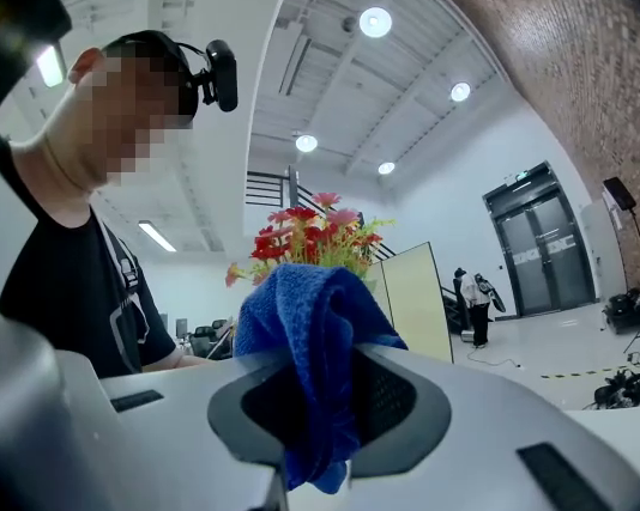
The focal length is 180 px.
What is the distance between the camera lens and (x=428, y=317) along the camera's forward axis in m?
2.051

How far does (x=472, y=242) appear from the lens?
3.910m

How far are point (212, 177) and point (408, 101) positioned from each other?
5.046 metres

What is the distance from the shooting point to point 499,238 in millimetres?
3283

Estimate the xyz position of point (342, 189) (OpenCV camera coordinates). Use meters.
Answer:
(0.743, -2.266, 5.957)

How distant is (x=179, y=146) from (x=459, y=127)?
646.8 cm

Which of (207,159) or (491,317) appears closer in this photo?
(207,159)

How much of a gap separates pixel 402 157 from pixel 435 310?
599.1 centimetres

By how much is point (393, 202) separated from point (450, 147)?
109.83 inches

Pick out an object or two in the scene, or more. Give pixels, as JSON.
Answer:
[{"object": "cloth", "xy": [308, 324]}]

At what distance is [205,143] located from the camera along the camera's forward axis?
1.218 meters

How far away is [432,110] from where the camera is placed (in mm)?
3892

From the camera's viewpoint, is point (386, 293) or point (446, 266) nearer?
point (386, 293)

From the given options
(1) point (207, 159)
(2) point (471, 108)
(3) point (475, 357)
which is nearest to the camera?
(1) point (207, 159)

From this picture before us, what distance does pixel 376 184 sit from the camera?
21.859ft

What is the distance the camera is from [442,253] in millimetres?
4719

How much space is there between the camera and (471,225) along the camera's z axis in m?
3.921

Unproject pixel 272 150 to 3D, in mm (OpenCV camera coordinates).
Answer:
(-1552, -3366, 5267)
